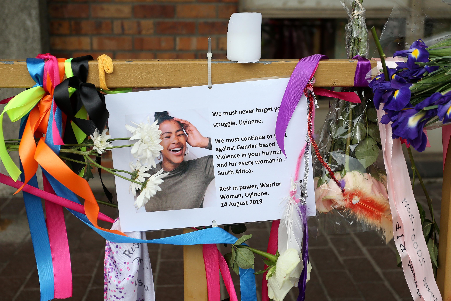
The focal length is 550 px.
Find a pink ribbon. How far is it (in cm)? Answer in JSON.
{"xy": [58, 245], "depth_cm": 84.9}
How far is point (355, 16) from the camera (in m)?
0.825
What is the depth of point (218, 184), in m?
0.822
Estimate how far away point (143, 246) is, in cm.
85.4
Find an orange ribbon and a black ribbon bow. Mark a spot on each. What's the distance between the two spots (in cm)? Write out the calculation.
Orange ribbon: pixel (38, 125), depth ≈ 76.4 cm
Black ribbon bow: pixel (76, 104), depth ≈ 75.8 cm
Offset across the image ≈ 6.1 cm
Depth offset = 76.4 − 75.8 = 0.6 cm
Straight-line distance = √(offset across the image² + depth offset²) = √(6.1² + 0.6²) = 6.1 cm
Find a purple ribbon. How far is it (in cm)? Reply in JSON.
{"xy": [294, 94], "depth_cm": 80.2}
